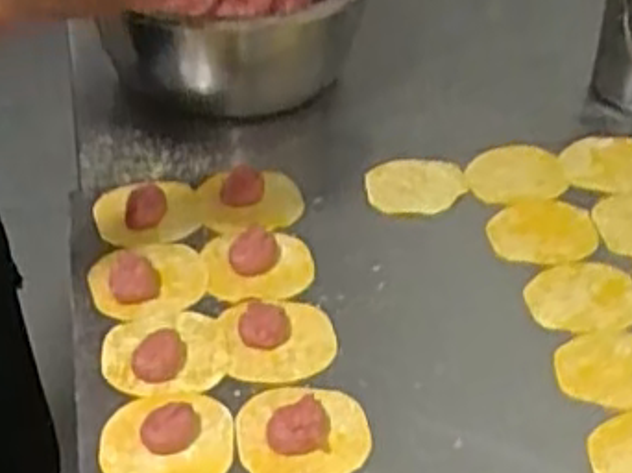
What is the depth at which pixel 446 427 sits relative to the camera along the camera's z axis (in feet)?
2.180

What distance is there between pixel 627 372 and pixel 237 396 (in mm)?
264

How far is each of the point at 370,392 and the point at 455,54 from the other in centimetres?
41.7

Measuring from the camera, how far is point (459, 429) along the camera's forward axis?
0.663m

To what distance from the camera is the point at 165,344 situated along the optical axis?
69.9 cm

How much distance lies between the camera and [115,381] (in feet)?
2.269

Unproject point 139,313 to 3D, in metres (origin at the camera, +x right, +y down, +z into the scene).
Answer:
(-0.127, 0.055, 0.738)

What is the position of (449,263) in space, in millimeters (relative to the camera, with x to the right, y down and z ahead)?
(100, 21, 784)

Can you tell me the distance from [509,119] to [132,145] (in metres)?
0.360

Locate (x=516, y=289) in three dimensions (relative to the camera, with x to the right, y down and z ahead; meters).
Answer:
(0.146, 0.039, 0.764)

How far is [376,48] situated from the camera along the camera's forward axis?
908 millimetres

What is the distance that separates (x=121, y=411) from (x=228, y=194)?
225 millimetres

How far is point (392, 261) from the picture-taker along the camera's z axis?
0.790 meters

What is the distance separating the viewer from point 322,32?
873 millimetres

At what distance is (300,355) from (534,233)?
9.02 inches

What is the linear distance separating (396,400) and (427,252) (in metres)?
0.152

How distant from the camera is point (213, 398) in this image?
0.677 metres

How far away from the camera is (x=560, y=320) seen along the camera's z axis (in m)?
0.742
